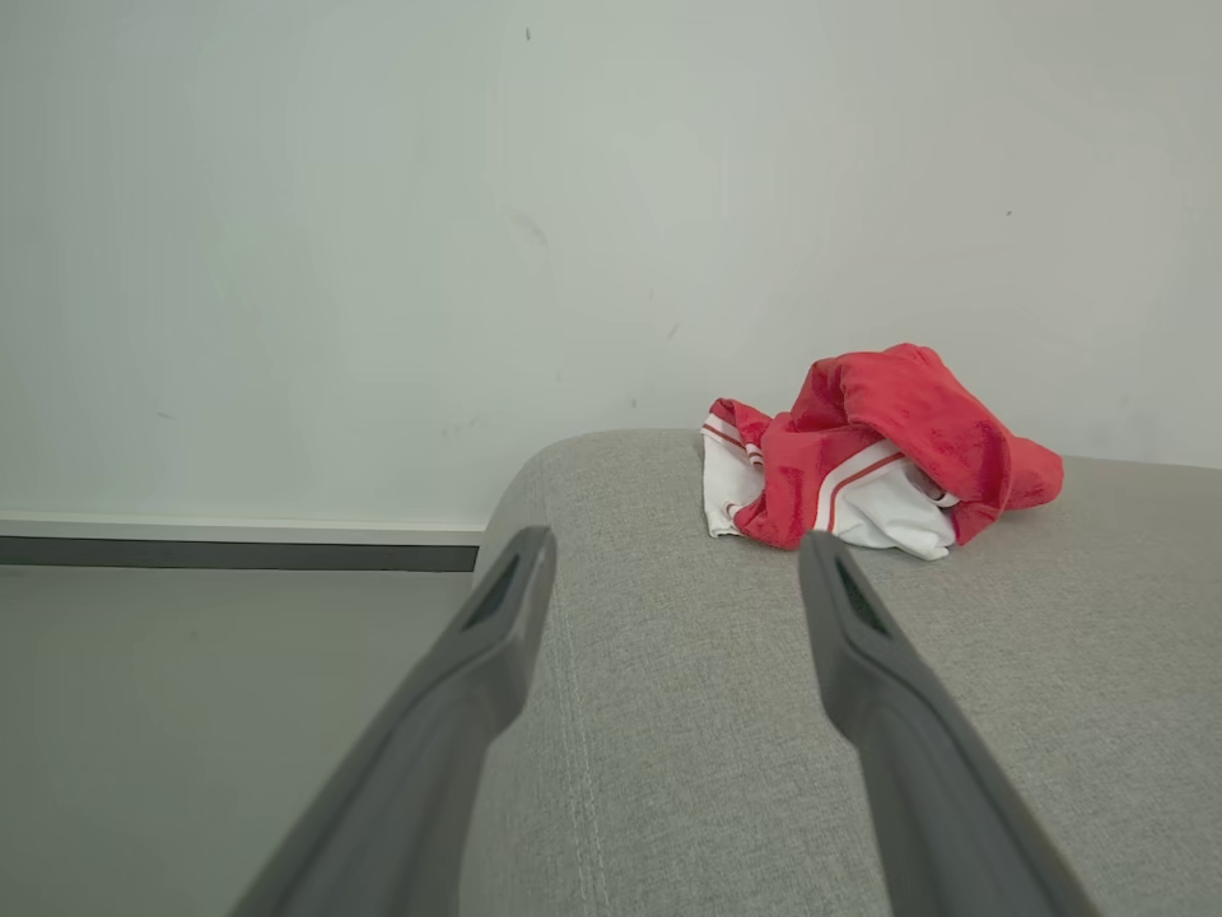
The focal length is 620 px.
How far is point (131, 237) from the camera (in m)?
0.533
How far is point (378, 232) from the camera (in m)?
0.581
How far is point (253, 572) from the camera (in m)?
0.737
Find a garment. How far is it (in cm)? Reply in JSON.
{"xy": [886, 466], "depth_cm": 33.8}
